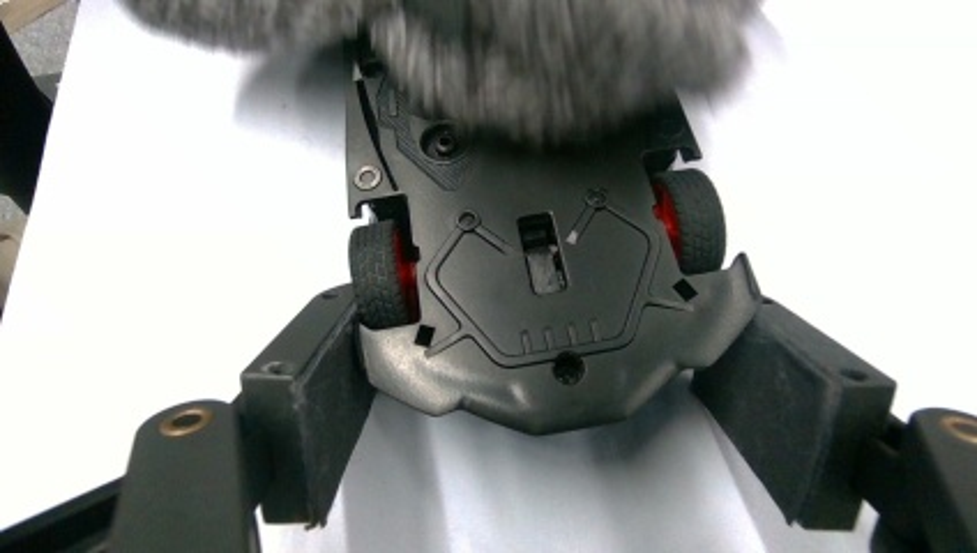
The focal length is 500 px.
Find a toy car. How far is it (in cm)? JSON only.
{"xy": [547, 293], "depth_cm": 7.6}
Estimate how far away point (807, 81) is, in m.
0.16
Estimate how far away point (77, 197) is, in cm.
13.6
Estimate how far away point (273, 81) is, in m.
0.16
